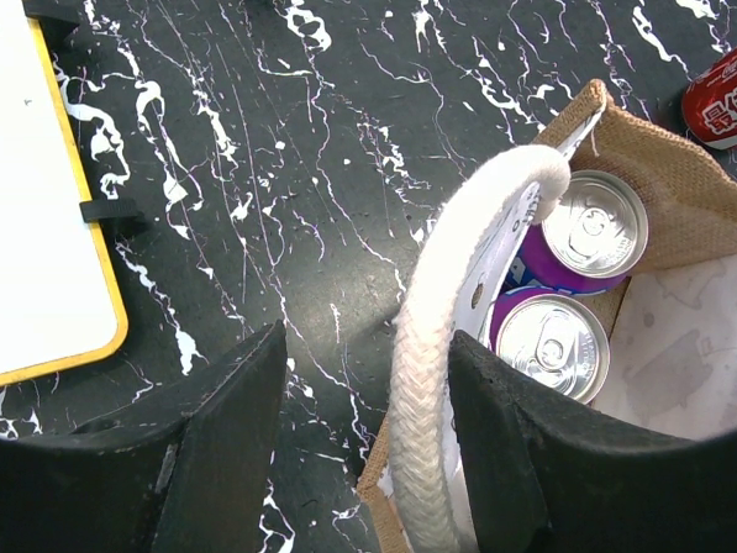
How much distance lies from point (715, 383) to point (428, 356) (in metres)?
0.224

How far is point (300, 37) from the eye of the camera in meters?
0.359

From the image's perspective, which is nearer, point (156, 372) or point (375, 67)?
point (156, 372)

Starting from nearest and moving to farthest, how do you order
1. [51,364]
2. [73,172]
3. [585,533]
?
[585,533]
[51,364]
[73,172]

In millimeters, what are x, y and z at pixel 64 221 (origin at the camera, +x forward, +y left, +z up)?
(286, 181, 33)

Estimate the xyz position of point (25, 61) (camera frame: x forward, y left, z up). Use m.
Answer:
(0.304, 0.218, 0.137)

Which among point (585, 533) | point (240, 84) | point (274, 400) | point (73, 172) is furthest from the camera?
point (240, 84)

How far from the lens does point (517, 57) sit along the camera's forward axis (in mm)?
371

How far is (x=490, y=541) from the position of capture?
0.330 feet

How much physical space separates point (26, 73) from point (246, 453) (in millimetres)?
322

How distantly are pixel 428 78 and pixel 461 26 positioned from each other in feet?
0.172

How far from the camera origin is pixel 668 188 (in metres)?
0.217

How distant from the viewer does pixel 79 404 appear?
0.304 m

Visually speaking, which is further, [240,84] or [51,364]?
[240,84]

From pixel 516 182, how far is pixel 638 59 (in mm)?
352

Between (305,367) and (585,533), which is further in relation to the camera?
(305,367)

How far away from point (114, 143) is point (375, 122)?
7.25 inches

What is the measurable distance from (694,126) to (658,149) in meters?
0.210

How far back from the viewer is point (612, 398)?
31.7 centimetres

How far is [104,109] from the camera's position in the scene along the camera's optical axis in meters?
0.338

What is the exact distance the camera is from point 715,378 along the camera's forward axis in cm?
24.8

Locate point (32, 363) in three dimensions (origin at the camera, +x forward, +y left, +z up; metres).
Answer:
(0.256, 0.179, -0.046)

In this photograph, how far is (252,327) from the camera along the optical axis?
32.1 cm
